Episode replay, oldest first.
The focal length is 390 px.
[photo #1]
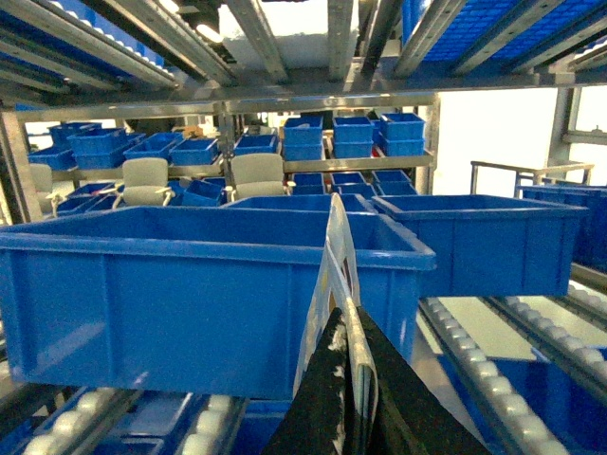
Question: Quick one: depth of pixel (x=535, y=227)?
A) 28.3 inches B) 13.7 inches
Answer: A)

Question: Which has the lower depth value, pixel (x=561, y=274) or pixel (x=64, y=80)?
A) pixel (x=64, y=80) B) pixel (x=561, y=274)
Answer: B)

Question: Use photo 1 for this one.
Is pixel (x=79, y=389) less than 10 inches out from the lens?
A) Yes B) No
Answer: B)

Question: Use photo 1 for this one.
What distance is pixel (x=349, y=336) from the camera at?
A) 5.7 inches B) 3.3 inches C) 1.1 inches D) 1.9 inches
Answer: B)

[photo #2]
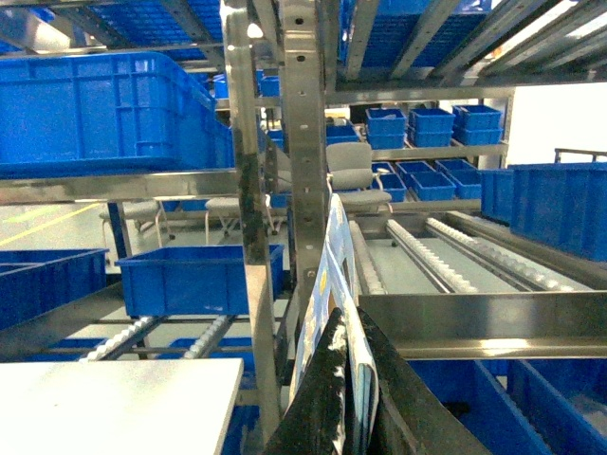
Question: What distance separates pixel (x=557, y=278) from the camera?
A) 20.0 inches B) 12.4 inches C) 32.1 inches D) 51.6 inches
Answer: C)

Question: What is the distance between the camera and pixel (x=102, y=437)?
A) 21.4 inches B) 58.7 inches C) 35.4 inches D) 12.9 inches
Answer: A)

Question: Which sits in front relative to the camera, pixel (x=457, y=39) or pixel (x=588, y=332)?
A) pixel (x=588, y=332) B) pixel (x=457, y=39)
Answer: A)

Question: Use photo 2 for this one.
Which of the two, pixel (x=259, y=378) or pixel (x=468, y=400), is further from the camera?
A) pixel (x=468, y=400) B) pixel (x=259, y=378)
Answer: A)

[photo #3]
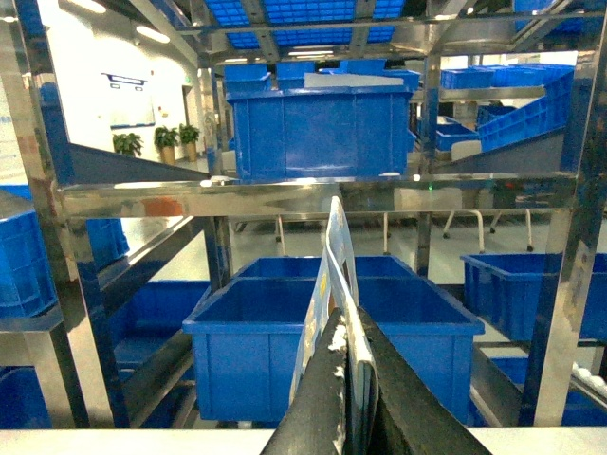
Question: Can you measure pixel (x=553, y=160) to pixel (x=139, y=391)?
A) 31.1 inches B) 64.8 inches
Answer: A)

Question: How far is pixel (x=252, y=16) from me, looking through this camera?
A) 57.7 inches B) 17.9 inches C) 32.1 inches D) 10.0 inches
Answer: C)

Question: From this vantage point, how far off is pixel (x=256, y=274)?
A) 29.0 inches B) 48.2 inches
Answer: B)

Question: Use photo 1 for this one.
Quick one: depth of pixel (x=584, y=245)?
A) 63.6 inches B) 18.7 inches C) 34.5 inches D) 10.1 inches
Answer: C)

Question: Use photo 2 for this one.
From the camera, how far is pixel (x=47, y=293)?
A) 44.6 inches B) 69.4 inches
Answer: A)

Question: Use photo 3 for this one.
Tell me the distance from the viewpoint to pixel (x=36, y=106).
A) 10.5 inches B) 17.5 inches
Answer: B)

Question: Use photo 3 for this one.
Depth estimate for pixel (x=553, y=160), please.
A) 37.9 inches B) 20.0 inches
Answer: B)

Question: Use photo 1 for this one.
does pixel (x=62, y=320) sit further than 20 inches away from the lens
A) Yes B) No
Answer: B)

